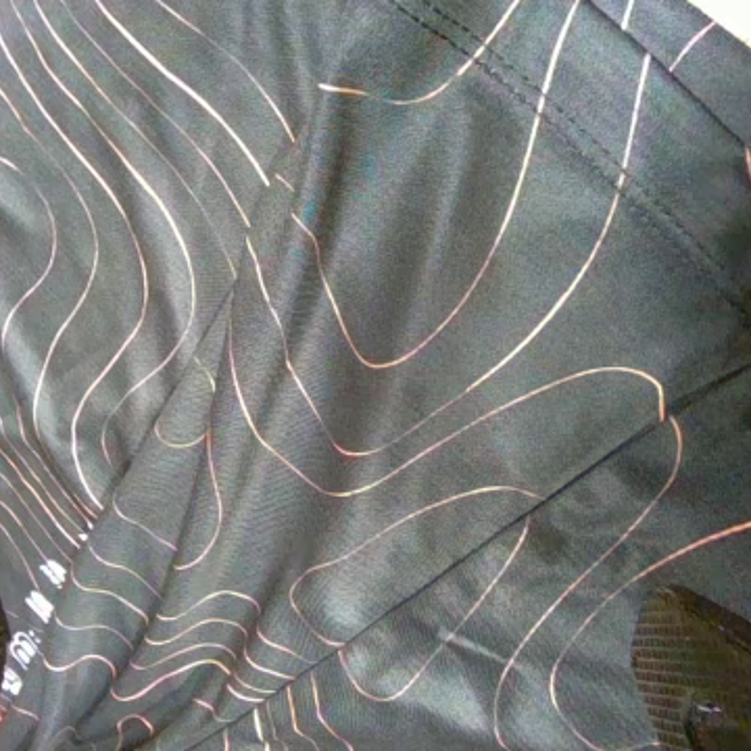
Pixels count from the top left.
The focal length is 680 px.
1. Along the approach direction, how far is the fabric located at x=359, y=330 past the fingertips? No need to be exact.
0.08m
